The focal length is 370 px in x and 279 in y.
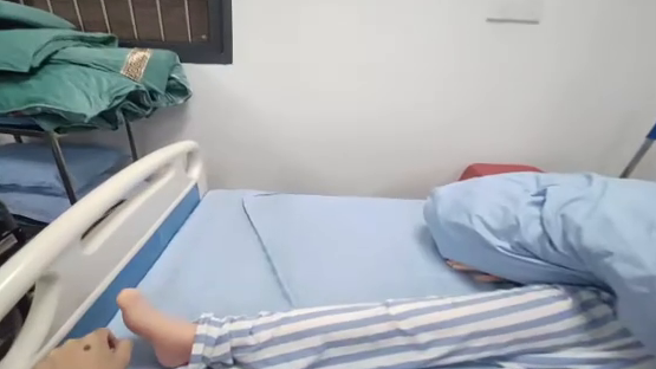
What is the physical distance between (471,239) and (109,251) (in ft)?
2.219

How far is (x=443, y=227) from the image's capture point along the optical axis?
0.847 m

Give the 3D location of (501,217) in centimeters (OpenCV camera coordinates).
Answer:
(32.1, 8.2, 73.9)

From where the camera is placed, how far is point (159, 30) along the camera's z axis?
141.4 cm

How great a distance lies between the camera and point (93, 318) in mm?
548

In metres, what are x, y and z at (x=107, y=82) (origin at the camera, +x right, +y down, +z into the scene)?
(-0.640, -0.389, 0.986)

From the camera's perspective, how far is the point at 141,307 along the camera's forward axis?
0.489m

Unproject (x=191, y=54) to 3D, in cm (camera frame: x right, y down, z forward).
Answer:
(-50.7, -63.3, 129.7)

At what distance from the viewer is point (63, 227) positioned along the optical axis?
0.463 meters

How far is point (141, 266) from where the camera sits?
70.7 centimetres

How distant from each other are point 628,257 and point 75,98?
3.926ft

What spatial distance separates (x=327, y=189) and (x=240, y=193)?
0.656m

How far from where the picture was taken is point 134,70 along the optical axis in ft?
3.473

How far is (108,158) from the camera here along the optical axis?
1.420 meters

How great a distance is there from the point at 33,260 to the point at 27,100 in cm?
72.3

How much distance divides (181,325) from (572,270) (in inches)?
25.72

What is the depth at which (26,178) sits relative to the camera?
1216mm
